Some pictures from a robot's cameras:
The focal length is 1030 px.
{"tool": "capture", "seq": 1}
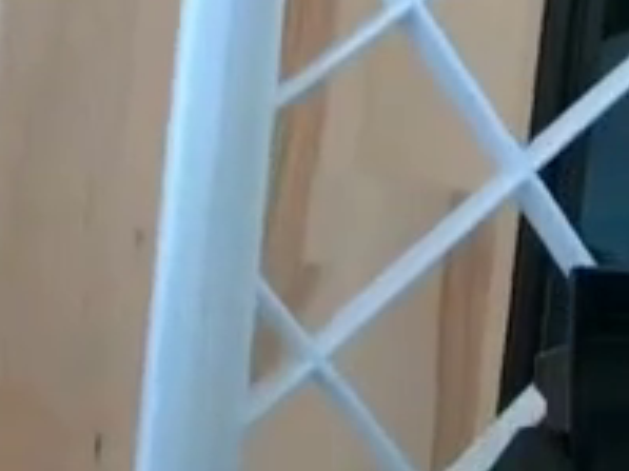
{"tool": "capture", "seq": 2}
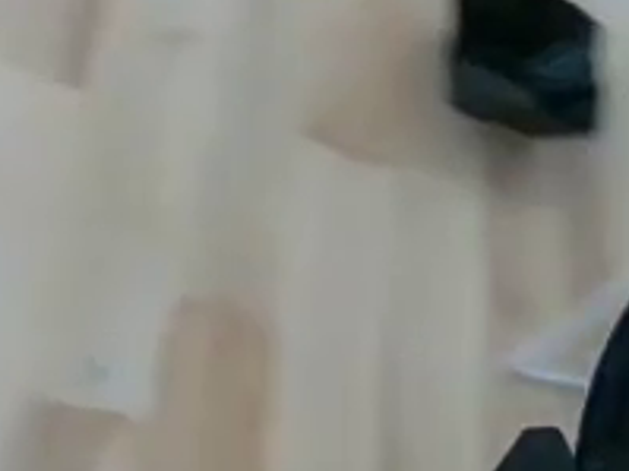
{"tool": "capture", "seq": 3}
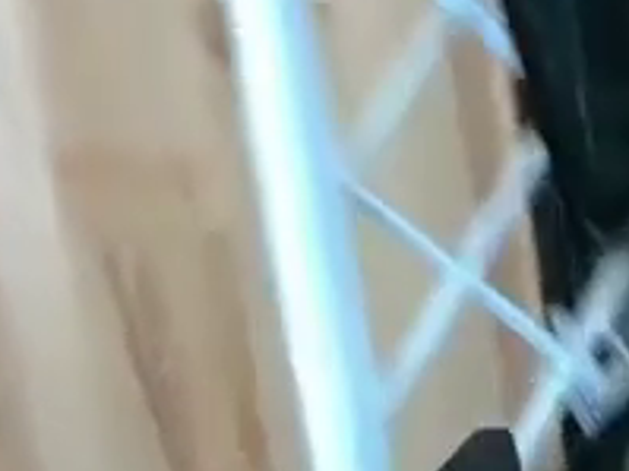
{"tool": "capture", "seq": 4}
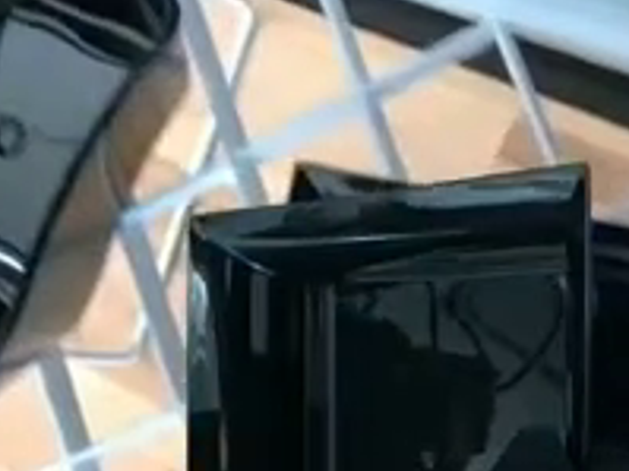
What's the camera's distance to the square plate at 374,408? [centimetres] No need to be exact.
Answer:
~13 centimeters
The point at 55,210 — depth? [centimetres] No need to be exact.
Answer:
~15 centimeters
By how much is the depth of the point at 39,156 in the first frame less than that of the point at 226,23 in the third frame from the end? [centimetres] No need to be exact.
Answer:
19 centimeters
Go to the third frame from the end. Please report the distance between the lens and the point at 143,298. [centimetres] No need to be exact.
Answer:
~37 centimeters
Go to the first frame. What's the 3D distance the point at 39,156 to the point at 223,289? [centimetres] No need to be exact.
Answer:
~15 centimeters
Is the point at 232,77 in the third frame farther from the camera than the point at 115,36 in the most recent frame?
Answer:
yes
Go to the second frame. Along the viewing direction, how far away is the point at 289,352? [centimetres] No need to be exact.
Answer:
~38 centimeters
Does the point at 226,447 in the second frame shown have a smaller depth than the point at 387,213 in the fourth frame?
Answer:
no
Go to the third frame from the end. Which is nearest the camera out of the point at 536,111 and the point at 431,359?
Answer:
the point at 431,359
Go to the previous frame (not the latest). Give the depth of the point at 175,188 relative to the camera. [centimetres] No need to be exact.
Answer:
~29 centimeters
